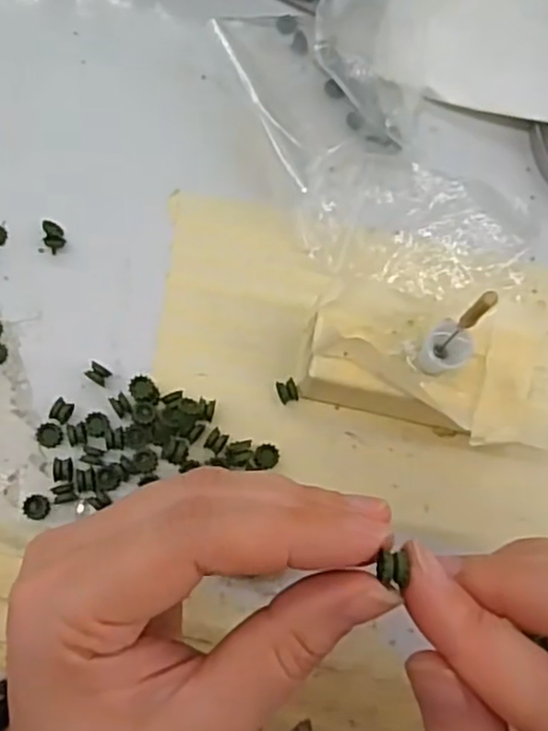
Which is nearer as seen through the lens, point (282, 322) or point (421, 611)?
point (421, 611)

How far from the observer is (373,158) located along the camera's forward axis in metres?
0.285

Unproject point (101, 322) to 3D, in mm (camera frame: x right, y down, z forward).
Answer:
(-65, -16, 265)

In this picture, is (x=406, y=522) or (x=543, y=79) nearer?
(x=406, y=522)

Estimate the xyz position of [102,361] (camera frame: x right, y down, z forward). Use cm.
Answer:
(-6.4, -0.1, 26.0)

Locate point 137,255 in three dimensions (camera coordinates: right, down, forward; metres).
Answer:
(-0.053, -0.042, 0.272)

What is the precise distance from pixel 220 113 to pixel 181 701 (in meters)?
0.218

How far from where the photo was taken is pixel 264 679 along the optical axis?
0.536ft

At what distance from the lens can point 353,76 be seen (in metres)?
0.289

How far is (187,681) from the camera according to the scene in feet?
0.551

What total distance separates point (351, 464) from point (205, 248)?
98 millimetres

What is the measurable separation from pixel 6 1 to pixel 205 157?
10.8cm

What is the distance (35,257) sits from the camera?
0.269 meters

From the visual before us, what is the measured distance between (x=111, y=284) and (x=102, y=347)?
0.99 inches

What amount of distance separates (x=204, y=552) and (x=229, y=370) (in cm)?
11.5

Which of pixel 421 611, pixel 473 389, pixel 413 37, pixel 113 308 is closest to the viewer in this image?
pixel 421 611

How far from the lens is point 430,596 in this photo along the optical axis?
0.163 meters

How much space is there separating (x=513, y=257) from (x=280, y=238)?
8.6 centimetres

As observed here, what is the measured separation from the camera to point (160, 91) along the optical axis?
29.0 centimetres

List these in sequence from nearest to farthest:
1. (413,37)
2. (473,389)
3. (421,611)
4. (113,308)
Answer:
(421,611), (473,389), (113,308), (413,37)

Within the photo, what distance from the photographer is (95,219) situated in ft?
0.898

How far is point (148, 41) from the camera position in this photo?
29.5 cm

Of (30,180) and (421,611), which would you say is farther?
(30,180)
